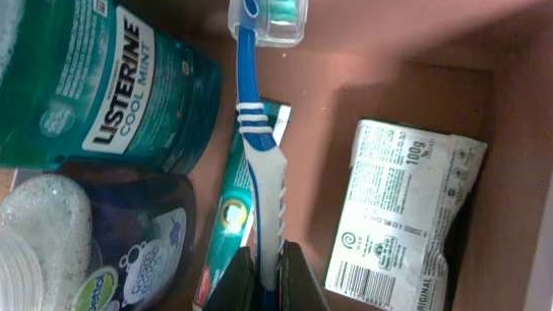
Pixel (387, 211) lies at roughly 155 millimetres from the camera.
From where the picture was taken, pixel (429, 66) is about 183 millimetres away.
Between pixel (29, 139) and pixel (134, 33), the one closer to the camera is pixel (29, 139).
From the look of it, pixel (185, 302) is 209 millimetres from the camera.
Taking depth into account, pixel (29, 139) and pixel (429, 66) are 187 millimetres apart.
Pixel (188, 231) appears at a camera distance of 201 millimetres.
